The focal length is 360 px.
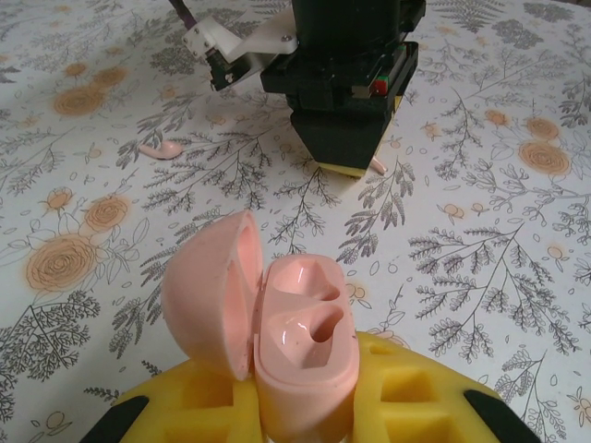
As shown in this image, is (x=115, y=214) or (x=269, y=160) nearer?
(x=115, y=214)

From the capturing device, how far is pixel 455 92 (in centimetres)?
34.2

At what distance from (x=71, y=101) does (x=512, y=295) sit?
37.9 cm

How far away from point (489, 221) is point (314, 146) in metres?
0.13

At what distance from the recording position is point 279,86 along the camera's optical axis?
190 millimetres

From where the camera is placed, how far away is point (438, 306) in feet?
0.68

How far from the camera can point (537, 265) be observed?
8.95 inches

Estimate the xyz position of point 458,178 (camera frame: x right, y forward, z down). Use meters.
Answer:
(0.121, 0.272, -0.033)

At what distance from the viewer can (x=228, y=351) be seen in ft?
0.20

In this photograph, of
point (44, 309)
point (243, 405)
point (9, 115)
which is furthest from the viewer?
point (9, 115)

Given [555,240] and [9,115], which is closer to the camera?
[555,240]

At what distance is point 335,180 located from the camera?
0.27m

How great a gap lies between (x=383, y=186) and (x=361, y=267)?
0.07m

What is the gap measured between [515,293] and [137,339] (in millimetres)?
219

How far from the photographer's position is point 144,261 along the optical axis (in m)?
0.22

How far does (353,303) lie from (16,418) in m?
0.17

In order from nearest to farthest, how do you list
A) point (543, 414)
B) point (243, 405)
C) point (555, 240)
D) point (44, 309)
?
point (243, 405)
point (543, 414)
point (44, 309)
point (555, 240)

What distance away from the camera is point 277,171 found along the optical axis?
0.893 feet

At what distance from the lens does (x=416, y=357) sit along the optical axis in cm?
7.3

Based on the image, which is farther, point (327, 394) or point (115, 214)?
point (115, 214)

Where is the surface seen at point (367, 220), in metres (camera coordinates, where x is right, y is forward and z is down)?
(0.047, 0.246, -0.001)

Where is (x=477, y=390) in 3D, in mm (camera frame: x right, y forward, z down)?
(31, 62, 29)

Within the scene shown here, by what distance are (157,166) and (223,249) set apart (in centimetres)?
22.4
